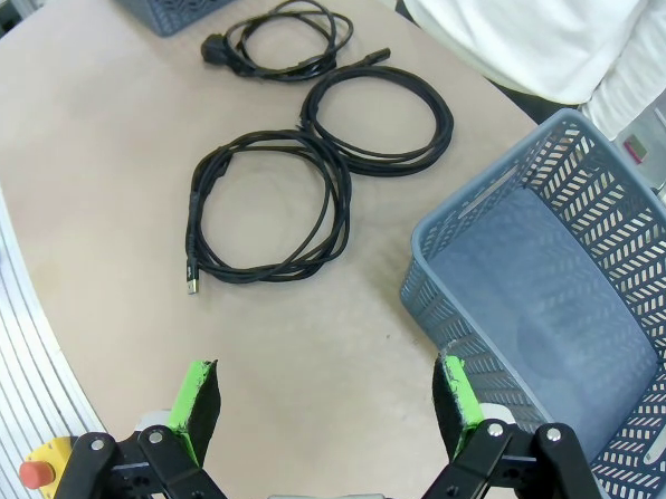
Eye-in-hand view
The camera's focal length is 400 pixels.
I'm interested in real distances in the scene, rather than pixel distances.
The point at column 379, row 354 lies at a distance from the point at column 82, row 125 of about 0.465 m.
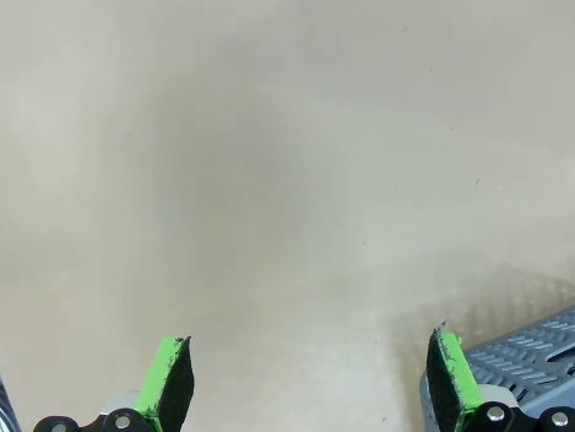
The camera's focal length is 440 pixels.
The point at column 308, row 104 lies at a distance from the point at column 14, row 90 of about 0.229 m.
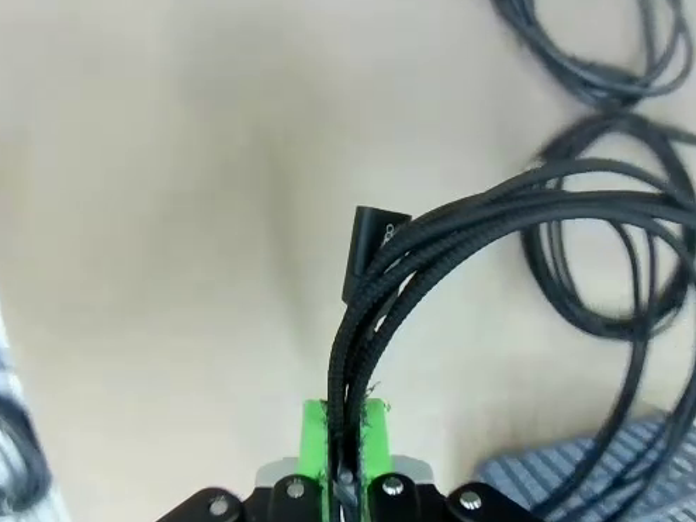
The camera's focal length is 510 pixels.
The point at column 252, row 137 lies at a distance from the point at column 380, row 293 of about 0.195 m.
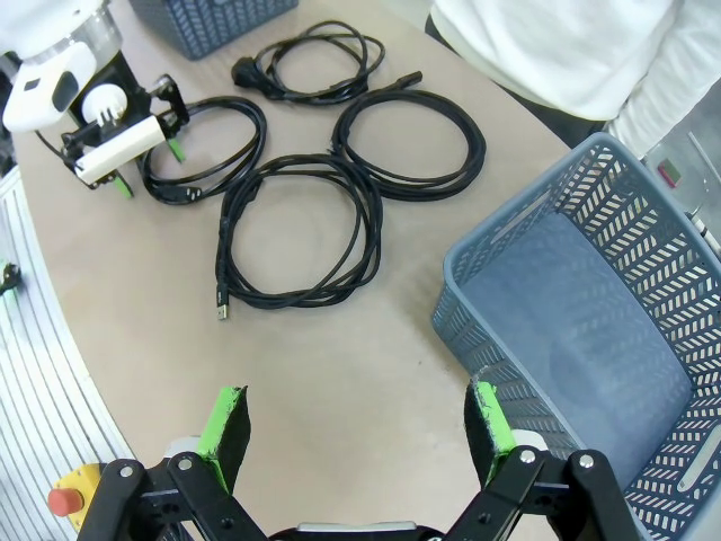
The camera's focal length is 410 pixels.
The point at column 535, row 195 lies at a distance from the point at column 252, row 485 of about 0.349 m.
